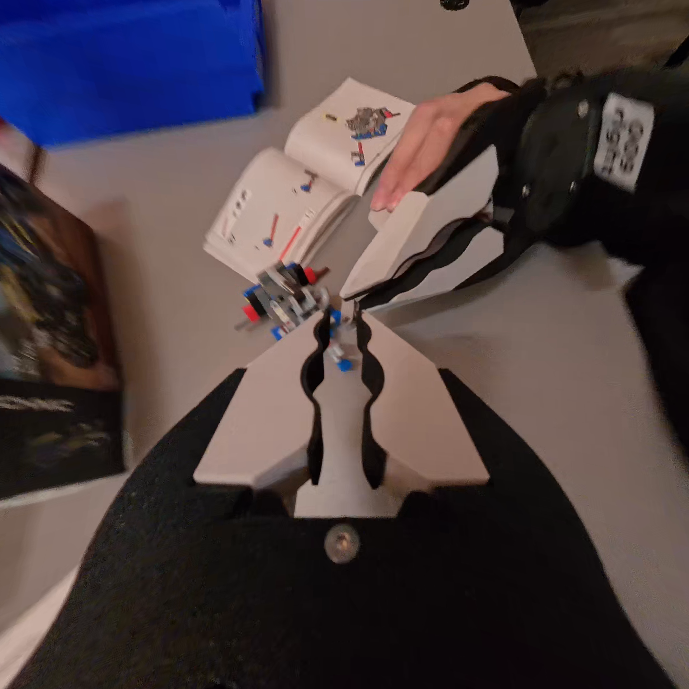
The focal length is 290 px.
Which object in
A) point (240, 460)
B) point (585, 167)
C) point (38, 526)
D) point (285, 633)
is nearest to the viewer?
point (285, 633)

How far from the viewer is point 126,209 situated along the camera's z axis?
0.319m

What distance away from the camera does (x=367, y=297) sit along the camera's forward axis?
0.168 m

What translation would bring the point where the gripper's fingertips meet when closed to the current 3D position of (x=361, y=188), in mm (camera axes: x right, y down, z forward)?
(17, -144, 142)

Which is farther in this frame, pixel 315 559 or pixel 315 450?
pixel 315 450

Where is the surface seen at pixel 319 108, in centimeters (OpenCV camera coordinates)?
(-2.8, -26.0, 31.9)

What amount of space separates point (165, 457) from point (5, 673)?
33.2cm

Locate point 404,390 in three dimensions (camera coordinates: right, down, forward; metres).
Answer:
(0.018, 0.014, 0.088)

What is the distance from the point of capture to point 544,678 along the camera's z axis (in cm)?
3.7

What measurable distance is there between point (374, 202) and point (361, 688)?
198 mm

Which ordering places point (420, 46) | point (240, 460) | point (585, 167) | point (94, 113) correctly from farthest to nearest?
point (420, 46)
point (94, 113)
point (585, 167)
point (240, 460)

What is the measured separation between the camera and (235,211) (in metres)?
0.291

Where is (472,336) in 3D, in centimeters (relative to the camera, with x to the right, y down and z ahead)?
(11.1, -0.7, 25.1)

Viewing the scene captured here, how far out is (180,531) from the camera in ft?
0.180

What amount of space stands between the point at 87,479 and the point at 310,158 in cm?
34.6

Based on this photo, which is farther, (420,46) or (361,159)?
(420,46)

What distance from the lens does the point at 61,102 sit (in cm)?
30.3

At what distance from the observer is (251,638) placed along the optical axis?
4.0 cm

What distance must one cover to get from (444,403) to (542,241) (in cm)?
26.5

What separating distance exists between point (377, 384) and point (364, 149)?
0.296 m

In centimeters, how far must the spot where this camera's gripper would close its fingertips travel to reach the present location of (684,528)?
27.9

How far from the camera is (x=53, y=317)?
0.223 meters

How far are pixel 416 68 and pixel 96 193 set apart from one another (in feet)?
1.297

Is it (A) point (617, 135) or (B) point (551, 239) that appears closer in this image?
(A) point (617, 135)

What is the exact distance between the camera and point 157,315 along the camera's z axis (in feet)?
0.929

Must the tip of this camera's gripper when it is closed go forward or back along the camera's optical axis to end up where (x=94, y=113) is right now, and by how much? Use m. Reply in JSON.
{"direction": "forward", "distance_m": 0.165}

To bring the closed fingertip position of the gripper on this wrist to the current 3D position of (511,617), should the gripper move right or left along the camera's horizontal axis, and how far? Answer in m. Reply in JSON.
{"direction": "right", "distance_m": 0.024}
